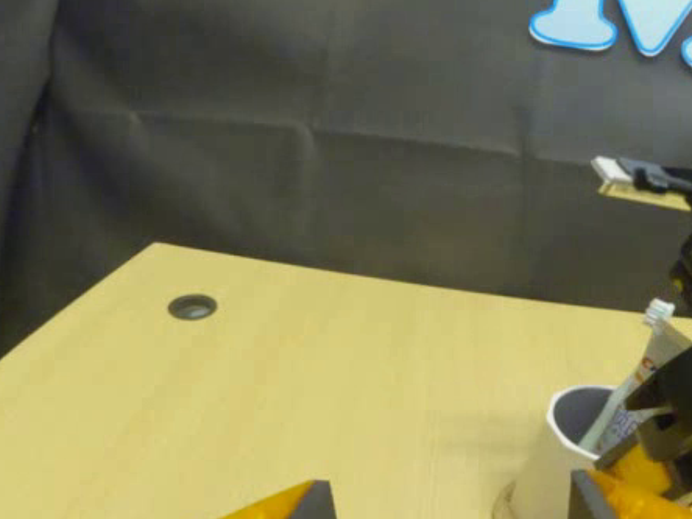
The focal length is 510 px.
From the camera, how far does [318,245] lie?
33.36 inches

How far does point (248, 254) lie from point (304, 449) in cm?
54.0

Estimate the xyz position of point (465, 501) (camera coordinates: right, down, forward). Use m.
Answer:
(0.083, 0.214, 0.338)

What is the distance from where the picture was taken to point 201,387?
456 mm

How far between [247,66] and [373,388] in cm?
61.1

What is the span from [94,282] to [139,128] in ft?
1.257

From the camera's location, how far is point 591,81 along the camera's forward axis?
644 mm

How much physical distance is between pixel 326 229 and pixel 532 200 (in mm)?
341

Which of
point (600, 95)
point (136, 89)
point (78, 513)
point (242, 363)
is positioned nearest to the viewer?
point (78, 513)

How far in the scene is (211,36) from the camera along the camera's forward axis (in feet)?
2.477

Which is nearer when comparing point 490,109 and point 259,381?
point 259,381

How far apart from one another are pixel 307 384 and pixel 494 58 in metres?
0.585

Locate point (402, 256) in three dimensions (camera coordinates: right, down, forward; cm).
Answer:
(9.3, -0.6, 82.2)

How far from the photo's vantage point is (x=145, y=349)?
501 millimetres

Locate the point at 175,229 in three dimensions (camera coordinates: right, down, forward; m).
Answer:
(-0.320, -0.061, 0.891)

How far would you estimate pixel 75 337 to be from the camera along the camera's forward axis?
1.647 ft

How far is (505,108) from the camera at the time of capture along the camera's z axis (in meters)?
0.698

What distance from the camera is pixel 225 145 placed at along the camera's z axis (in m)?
0.818

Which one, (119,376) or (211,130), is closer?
(119,376)

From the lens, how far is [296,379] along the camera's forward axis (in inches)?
19.07

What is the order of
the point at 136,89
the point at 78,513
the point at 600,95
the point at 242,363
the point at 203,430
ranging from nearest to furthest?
1. the point at 78,513
2. the point at 203,430
3. the point at 242,363
4. the point at 600,95
5. the point at 136,89

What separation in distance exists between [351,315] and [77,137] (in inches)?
27.56
